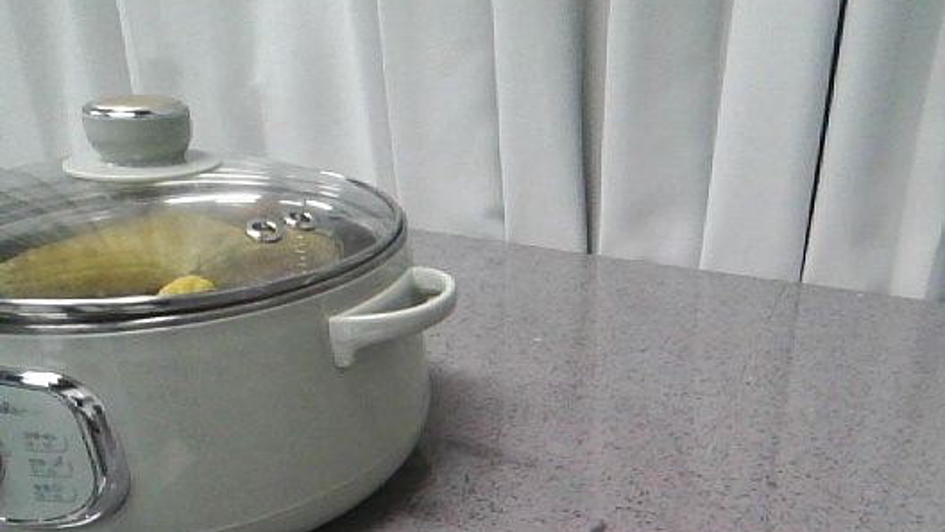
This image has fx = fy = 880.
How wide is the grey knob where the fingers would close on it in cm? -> The estimated width of the grey knob is 3.6 cm.
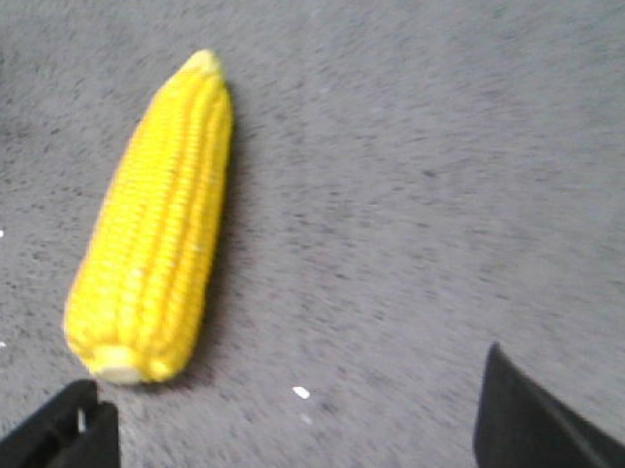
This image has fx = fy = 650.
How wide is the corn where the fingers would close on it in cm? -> The estimated width of the corn is 4.8 cm.
